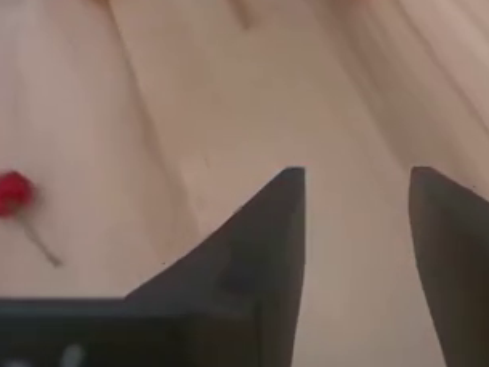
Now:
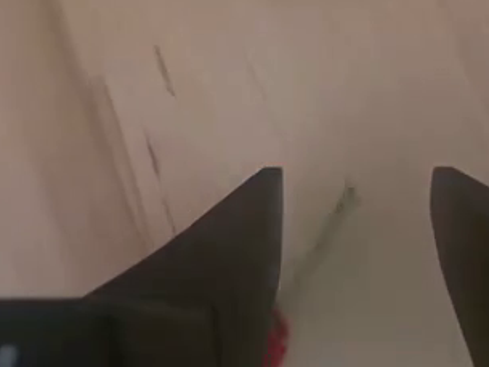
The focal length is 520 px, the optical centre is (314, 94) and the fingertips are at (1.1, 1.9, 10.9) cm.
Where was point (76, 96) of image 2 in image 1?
[164, 177]
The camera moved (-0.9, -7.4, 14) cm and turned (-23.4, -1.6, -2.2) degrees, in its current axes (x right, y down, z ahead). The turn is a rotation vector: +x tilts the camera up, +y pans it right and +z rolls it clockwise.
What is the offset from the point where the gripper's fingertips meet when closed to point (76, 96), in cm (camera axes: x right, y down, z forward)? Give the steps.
Same point in image 1: (164, 177)
Lens distortion: small
With the camera's turn undone = (164, 177) rotated by (23.4, 1.6, 2.2) degrees = (178, -44)
Shift in y = -44 − 96 = -140 px
Pixels from centre = -44 − 94 = -138 px
Depth = (focal length × move down − pixels from centre × move ahead) / shift = (520 × (-7.4) − (-138) × 14) / (-140) = (-3848 − (-1932)) / (-140) = -1916 / (-140) = 13.7 cm
Right of the camera = (x − centre x) × depth / focal length = (76 − 314) × 13.7 / 520 = -6.3 cm
Down from the camera = (y − centre y) × depth / focal length = (96 − 94) × 13.7 / 520 = 0.1 cm
Offset = (right, down, depth) − fingertips = (-6.3, 0.1, 13.7) − (1.1, 1.9, 10.9) = (-7.4, -1.8, 2.8) cm
Is that point where the fingertips would close? no
